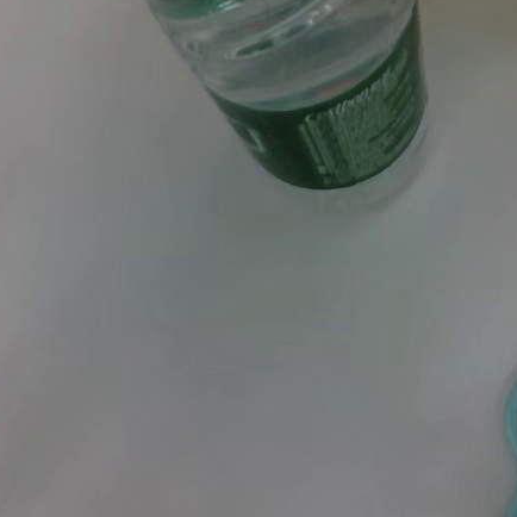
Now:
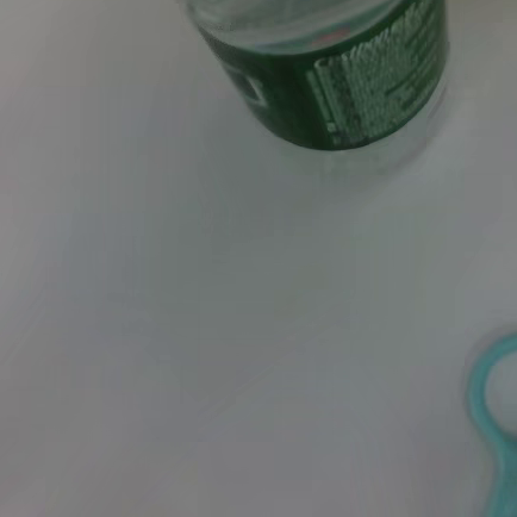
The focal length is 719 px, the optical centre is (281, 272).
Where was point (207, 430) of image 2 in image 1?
[212, 444]
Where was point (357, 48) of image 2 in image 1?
[342, 104]
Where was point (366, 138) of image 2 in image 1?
[353, 179]
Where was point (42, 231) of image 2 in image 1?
[61, 262]
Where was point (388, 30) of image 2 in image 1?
[368, 89]
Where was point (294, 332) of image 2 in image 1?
[291, 354]
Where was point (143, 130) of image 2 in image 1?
[154, 170]
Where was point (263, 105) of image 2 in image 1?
[262, 151]
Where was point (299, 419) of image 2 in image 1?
[296, 433]
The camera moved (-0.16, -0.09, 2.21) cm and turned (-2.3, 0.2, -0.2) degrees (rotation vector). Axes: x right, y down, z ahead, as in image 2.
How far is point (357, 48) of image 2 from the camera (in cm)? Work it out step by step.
In image 1: (342, 104)
Lens distortion: small
Corrected for the turn = (342, 104) rotated by (2.3, -0.2, 0.2) degrees = (341, 74)
Shift in y = 74 - 48 = 26 px
Pixels from centre = 74 - 272 = -198 px
Depth = (focal length · move down - pixels from centre · move ahead) / shift = (719 · (-0.09) - (-198) · 2.21) / 26 = (-64.71 - (-437.58)) / 26 = 372.87 / 26 = 14.3 cm
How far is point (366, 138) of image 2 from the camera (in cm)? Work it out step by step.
In image 1: (353, 179)
Lens distortion: small
Corrected for the turn = (353, 179) rotated by (2.3, -0.2, 0.2) degrees = (351, 150)
Shift in x = 351 - 366 = -15 px
Pixels from centre = 351 - 281 = 70 px
Depth = (focal length · move right - pixels from centre · move ahead) / shift = (719 · (-0.16) - 70 · 2.21) / (-15) = (-115.04 - 154.7) / (-15) = -269.74 / (-15) = 18.0 cm
